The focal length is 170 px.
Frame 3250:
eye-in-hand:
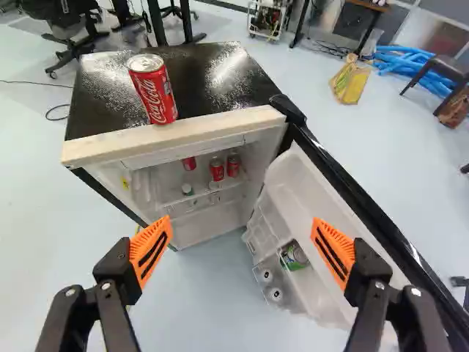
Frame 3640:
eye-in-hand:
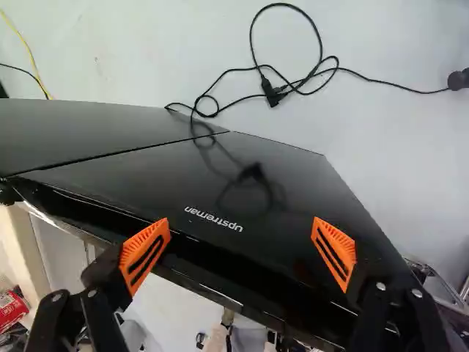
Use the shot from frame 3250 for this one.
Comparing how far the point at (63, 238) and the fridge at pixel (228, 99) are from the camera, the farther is the point at (63, 238).
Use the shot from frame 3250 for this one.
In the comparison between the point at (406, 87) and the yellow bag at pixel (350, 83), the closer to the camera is the yellow bag at pixel (350, 83).
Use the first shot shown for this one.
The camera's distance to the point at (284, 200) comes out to 45.9 cm.
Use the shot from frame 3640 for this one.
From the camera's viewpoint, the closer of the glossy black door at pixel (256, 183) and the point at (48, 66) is the glossy black door at pixel (256, 183).
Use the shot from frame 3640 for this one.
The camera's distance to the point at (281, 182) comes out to 33.5 cm.
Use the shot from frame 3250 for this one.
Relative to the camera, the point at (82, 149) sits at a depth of 31.4 cm.
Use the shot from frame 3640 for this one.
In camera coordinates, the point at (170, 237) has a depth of 17.2 cm.
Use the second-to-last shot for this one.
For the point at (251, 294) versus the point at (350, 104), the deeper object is the point at (350, 104).
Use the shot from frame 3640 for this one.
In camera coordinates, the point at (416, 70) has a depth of 65.1 cm.
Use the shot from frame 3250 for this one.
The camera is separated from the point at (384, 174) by 141.2 cm.
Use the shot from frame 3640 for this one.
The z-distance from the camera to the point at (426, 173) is 75.1 cm.
